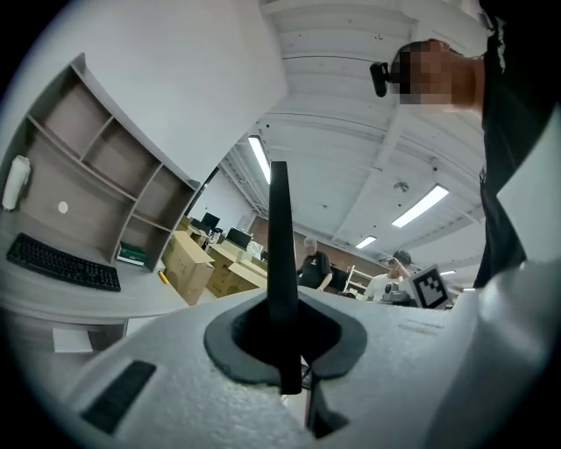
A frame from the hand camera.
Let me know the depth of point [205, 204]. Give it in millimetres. 3813 millimetres
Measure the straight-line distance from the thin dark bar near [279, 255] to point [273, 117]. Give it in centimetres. 229.2 centimetres
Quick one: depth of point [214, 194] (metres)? 3.984 metres
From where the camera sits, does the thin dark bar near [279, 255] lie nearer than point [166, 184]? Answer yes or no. yes
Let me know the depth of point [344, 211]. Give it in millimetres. 3139 millimetres
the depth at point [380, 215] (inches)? 99.7 inches
